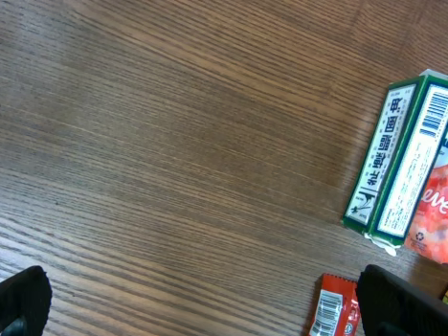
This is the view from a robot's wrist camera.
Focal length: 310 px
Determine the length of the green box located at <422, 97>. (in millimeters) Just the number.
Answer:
96
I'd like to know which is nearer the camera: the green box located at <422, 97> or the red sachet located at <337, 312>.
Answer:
green box
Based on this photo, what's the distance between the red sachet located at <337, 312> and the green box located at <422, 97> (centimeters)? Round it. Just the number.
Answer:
14
